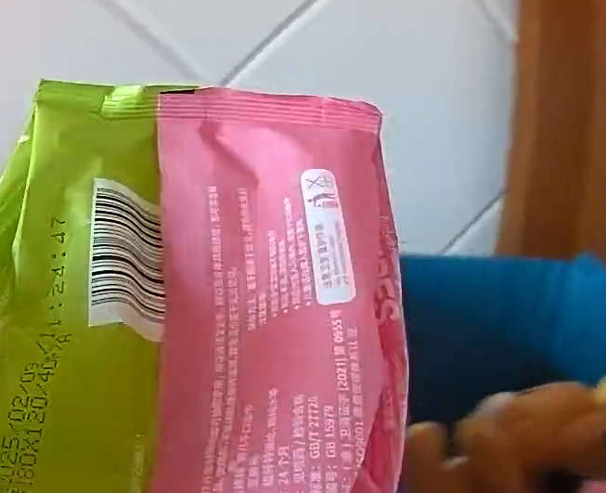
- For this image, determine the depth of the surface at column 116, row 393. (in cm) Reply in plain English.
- The depth is 9.0 cm.
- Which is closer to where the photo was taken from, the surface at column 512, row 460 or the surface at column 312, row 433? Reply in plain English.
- The surface at column 312, row 433 is closer to the camera.
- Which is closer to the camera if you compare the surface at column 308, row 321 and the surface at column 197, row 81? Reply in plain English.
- The surface at column 308, row 321 is closer.
